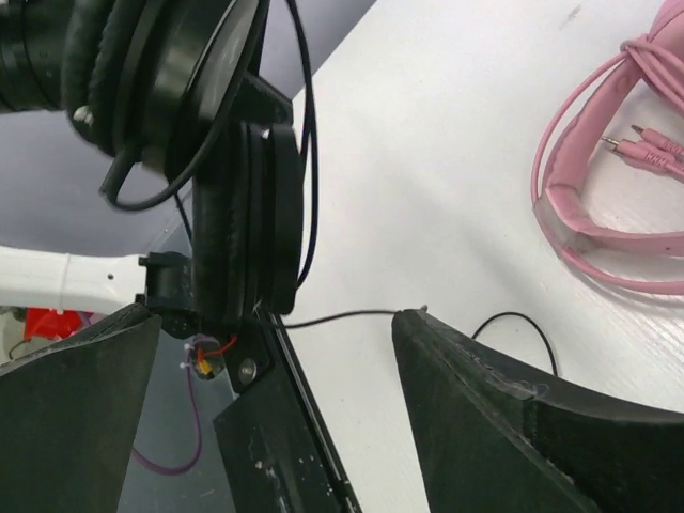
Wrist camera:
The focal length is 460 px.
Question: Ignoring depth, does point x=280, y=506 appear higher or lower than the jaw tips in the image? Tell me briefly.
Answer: Point x=280, y=506 is lower in the image.

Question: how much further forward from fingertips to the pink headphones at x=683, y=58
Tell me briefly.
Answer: 198 millimeters from the fingertips.

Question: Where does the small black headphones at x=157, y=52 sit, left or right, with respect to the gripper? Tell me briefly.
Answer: Left, judging by the image.

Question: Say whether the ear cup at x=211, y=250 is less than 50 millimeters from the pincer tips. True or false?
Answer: true

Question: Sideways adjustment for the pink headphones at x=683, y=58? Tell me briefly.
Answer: Just about 255 millimeters to the right.

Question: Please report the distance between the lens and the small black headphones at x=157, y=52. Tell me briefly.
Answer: Depth: 130 millimeters.

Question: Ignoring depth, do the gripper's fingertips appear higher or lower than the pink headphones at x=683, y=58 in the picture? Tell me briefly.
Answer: The gripper's fingertips are lower in the picture.

